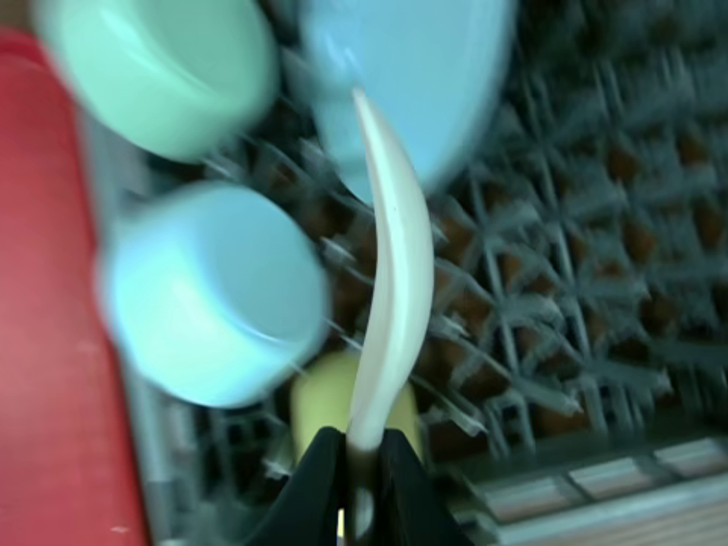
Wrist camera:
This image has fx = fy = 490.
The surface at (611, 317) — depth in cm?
34.4

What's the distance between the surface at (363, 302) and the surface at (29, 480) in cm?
25.8

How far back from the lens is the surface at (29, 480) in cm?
33.1

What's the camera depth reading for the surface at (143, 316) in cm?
21.4

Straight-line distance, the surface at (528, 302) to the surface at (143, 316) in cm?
24.5

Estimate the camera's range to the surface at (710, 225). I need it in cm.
35.0

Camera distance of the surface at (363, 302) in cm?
34.8

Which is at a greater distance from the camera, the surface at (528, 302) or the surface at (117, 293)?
surface at (528, 302)

